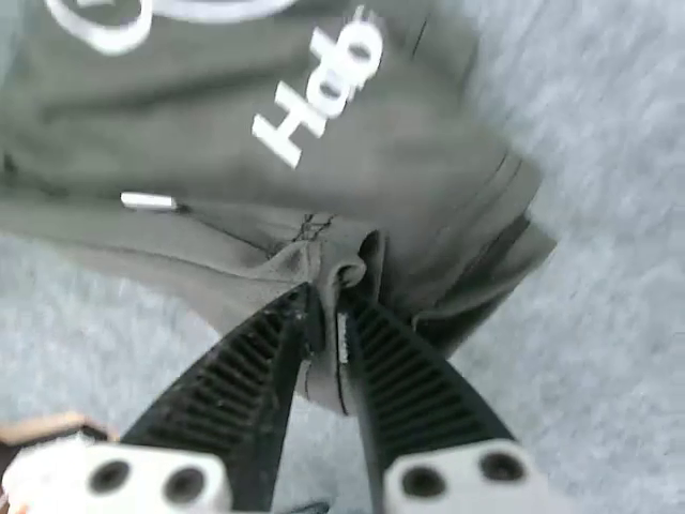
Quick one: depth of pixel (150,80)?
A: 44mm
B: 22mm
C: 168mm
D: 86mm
C
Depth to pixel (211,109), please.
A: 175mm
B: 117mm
A
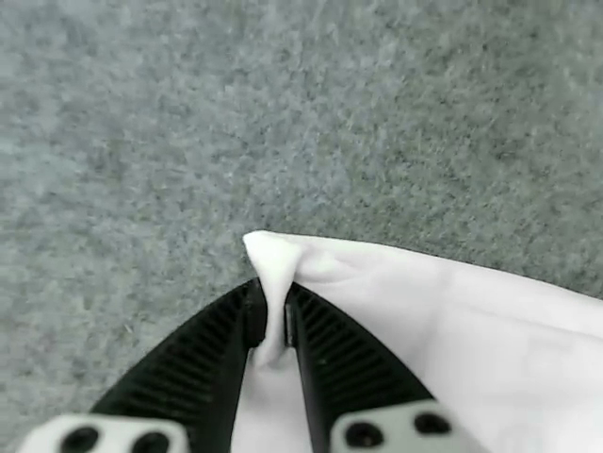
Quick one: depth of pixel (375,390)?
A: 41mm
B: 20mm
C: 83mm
C
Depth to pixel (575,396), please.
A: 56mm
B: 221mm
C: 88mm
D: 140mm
D
